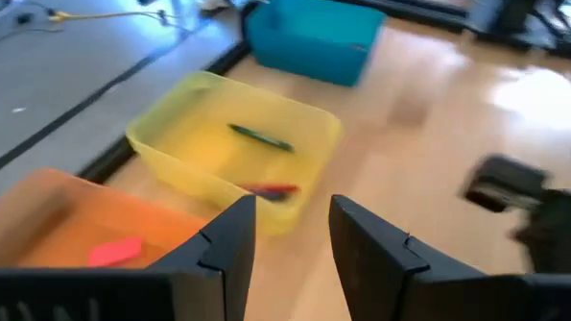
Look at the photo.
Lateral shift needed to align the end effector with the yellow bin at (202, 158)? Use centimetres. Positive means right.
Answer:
-8.7
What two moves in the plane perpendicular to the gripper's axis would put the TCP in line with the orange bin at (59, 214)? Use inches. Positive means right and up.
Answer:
(-8.6, -4.1)
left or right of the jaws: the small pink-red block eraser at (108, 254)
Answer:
left
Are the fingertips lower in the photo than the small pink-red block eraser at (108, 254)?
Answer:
no
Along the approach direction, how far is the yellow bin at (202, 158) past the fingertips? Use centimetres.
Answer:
25.2
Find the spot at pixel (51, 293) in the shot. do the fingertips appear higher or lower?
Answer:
higher
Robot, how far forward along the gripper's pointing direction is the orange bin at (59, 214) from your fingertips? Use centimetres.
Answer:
17.3
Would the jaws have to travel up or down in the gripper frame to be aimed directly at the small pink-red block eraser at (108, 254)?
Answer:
down
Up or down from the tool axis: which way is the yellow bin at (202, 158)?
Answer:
down
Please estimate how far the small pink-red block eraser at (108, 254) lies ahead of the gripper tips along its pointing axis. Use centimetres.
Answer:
14.3
